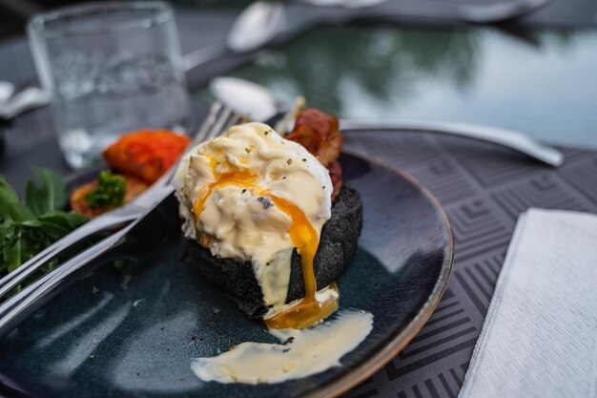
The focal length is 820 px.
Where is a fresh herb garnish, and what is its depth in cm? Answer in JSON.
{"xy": [108, 191], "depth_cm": 43.0}
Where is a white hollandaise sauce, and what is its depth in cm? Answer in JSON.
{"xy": [288, 351], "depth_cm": 33.7}
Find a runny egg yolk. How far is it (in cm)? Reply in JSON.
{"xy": [299, 241], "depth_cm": 35.6}
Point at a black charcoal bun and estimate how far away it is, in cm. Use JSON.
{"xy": [322, 262], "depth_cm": 37.1}
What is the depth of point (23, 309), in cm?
34.6
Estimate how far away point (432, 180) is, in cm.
48.1
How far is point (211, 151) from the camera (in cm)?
38.2
